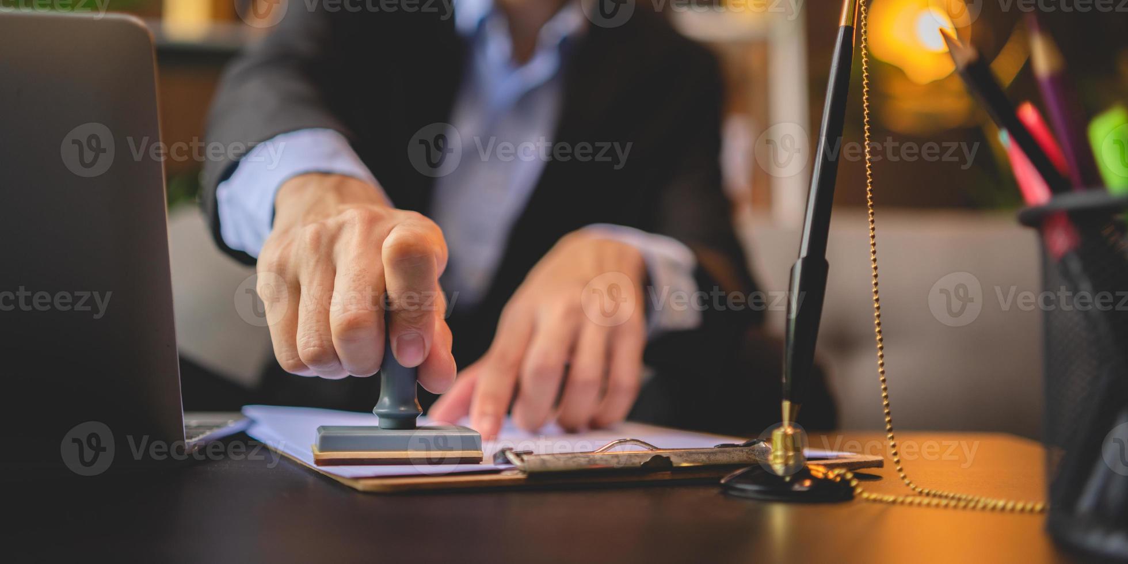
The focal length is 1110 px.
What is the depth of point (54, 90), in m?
0.425
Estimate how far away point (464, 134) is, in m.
0.970
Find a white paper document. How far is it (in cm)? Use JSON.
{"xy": [545, 441], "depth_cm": 50.7}
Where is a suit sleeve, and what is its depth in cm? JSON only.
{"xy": [278, 95], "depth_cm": 66.9}
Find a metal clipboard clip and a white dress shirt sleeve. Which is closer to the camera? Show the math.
Metal clipboard clip: at (634, 457), depth ≈ 42.6 cm
White dress shirt sleeve: at (274, 172), depth ≈ 56.9 cm
Compare the depths: 42.6 < 56.9
Closer: metal clipboard clip
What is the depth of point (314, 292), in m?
0.448
